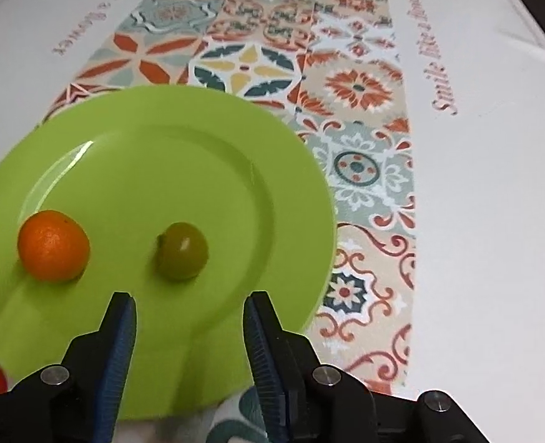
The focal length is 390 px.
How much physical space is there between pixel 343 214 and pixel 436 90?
181 mm

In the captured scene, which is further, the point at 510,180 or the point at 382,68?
the point at 382,68

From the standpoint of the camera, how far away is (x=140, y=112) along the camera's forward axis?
250 mm

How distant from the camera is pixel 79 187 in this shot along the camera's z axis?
22.4 centimetres

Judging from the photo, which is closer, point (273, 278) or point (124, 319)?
point (124, 319)

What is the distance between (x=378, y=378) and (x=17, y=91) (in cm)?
36.8

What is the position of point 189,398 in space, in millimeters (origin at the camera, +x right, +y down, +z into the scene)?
(-33, 78, 154)

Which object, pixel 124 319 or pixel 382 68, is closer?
pixel 124 319

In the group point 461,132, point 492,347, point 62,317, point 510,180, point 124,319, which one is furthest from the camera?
point 461,132

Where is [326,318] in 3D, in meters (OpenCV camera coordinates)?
(0.030, 0.051, 0.202)

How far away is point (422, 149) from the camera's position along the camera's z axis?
0.909 feet

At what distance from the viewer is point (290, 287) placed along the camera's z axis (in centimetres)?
19.0

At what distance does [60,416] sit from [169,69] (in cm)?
30.4

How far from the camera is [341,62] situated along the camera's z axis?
330mm

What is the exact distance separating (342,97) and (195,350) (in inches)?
8.87

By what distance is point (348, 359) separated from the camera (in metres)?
0.190

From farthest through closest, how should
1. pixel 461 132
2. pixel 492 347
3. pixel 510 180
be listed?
pixel 461 132, pixel 510 180, pixel 492 347

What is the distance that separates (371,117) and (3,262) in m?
0.278

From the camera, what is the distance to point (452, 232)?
0.784 feet

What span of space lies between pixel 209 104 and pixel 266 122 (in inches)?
1.69

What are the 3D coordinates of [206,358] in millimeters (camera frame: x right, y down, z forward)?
(-28, 63, 168)

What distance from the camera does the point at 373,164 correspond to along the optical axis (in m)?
0.263

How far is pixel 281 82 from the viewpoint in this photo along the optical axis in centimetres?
30.5
